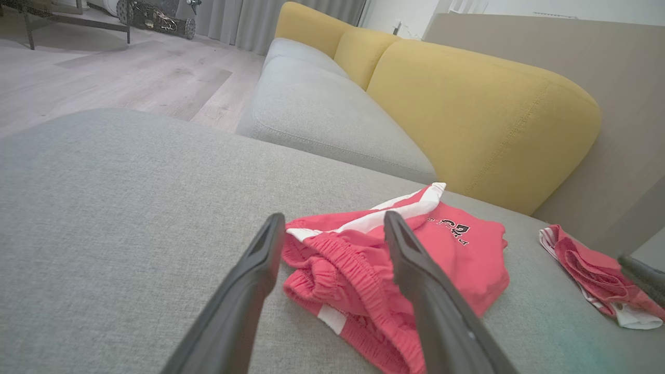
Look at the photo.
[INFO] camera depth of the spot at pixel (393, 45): 1391 millimetres.
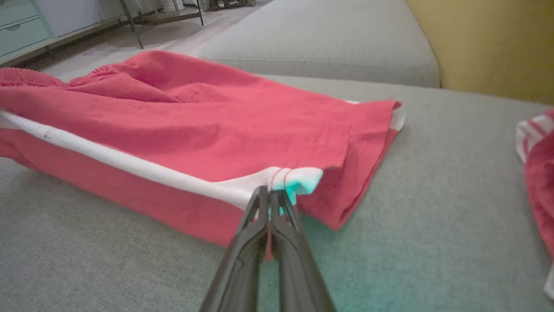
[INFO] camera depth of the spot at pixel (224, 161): 161 millimetres.
